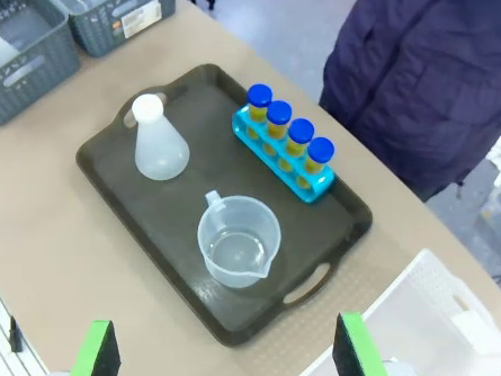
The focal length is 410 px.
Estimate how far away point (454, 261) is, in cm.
56.2
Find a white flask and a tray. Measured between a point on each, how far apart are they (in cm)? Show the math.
White flask: pixel (160, 151), depth ≈ 55.9 cm
Tray: pixel (160, 213), depth ≈ 59.9 cm
Difference in the image plane ≈ 8.6 cm
Depth difference = 59.9 - 55.9 = 4.0 cm
Straight-line distance = √(difference in the image plane² + depth difference²) = √(8.6² + 4.0²) = 9.5 cm
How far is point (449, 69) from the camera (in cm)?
49.3
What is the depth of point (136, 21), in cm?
70.4
